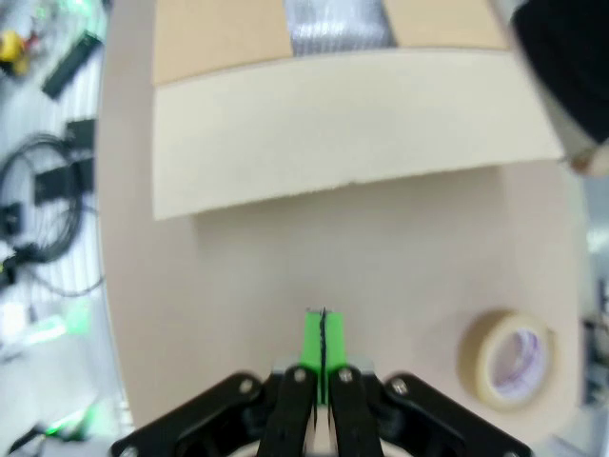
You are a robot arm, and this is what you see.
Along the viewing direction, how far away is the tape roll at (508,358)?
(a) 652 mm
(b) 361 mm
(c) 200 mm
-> b
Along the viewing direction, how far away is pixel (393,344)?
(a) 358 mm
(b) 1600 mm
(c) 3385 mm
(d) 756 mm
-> a
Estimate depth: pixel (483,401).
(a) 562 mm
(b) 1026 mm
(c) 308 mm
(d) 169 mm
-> c
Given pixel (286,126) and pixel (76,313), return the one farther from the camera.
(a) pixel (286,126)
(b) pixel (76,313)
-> b
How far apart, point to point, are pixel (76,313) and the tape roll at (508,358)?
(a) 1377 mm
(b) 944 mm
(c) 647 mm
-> c
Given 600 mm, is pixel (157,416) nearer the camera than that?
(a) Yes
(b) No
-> a
